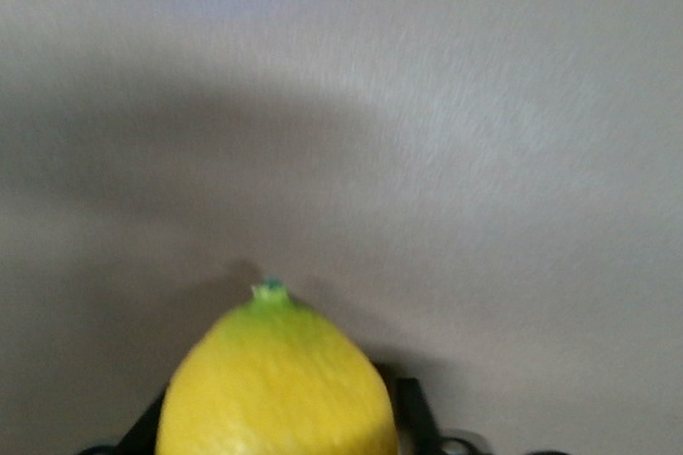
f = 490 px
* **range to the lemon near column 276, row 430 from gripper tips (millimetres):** 68
